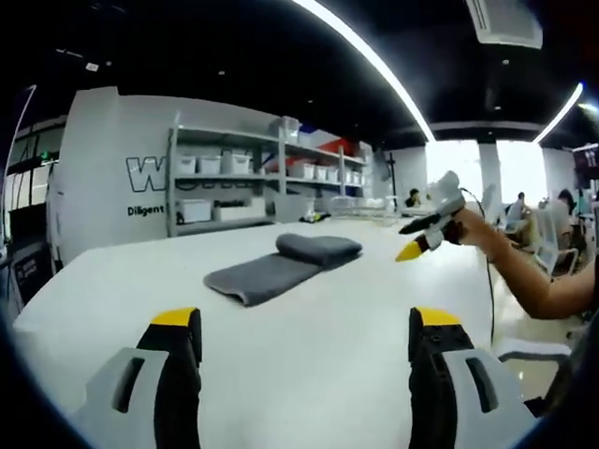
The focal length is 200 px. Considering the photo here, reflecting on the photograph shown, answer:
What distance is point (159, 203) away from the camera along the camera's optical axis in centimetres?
207.2

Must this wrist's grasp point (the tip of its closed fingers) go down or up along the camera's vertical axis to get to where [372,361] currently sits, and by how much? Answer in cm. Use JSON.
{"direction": "down", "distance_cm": 8.7}

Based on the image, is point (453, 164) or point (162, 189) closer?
point (162, 189)

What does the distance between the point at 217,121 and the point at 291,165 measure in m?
1.50

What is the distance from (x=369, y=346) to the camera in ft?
0.59

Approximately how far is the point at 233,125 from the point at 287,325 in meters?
3.27

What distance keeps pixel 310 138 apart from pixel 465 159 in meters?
4.45

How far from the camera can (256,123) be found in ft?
10.24

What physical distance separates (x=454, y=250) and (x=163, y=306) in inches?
29.55

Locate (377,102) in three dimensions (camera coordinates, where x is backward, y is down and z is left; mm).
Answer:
(-3284, -2452, -1493)

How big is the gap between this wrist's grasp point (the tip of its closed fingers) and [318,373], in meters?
0.09

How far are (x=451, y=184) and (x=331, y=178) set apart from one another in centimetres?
347.7

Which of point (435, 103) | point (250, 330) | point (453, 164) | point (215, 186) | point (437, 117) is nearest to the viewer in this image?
point (250, 330)

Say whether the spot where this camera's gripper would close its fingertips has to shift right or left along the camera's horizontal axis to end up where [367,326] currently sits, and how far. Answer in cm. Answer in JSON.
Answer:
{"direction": "right", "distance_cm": 8.3}

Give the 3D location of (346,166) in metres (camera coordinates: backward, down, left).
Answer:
(-4.652, -1.384, -1.048)

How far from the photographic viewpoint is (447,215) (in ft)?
0.98

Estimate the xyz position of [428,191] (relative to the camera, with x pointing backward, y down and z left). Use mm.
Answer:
(-319, -61, -234)

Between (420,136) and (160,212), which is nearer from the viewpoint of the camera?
(160,212)

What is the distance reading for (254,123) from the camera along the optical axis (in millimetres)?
3066

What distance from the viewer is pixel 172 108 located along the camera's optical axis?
202.7 cm

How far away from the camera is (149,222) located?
6.480 feet

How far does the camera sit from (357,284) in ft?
1.15

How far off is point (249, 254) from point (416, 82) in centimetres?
401.0

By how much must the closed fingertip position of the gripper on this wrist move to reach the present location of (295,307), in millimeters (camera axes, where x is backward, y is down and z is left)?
(-156, 75, 10)

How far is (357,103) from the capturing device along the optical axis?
335.7 centimetres

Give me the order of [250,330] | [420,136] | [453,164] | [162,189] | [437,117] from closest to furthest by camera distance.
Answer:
[250,330]
[162,189]
[437,117]
[453,164]
[420,136]

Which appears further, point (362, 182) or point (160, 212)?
point (362, 182)
